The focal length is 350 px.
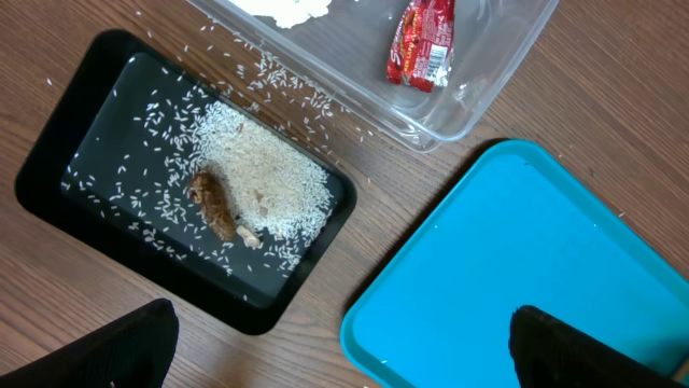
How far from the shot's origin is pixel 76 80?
1.043 ft

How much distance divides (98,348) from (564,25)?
1.462 ft

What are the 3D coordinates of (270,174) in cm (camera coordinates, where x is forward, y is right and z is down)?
(35.4, -7.7, -2.2)

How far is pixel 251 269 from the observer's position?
0.371 metres

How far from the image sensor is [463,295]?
39.1 cm

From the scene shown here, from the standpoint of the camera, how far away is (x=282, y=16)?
0.328 metres

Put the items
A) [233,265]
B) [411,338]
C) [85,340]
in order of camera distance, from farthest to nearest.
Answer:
[411,338], [233,265], [85,340]

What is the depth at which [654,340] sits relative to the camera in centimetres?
41.5

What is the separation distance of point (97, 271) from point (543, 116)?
49.6cm

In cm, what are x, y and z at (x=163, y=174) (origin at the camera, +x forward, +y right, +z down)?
(34.9, -18.4, -2.1)

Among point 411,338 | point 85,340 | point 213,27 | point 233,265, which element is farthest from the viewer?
point 411,338

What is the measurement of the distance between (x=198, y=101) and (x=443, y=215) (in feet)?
0.899

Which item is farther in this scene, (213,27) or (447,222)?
(447,222)

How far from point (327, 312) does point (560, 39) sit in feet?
1.239

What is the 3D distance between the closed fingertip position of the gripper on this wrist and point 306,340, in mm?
322

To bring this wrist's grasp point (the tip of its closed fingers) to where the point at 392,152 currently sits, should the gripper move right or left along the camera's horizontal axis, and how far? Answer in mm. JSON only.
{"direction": "right", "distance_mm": 48}

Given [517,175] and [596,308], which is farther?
[596,308]

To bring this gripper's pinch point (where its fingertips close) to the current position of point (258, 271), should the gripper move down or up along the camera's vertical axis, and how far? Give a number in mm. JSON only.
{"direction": "down", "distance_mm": 47}

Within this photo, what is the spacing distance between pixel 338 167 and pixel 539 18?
250 mm

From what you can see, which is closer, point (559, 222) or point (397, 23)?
point (397, 23)

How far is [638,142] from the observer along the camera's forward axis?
1.243 feet

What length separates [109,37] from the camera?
318 mm

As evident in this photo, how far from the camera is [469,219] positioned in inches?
14.89

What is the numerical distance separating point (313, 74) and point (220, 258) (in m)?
0.212

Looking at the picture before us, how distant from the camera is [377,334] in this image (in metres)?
0.392

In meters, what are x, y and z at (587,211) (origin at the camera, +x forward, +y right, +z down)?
(0.382, 0.265, 0.018)

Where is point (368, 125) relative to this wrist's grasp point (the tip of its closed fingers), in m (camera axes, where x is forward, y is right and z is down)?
(0.263, 0.023, -0.105)
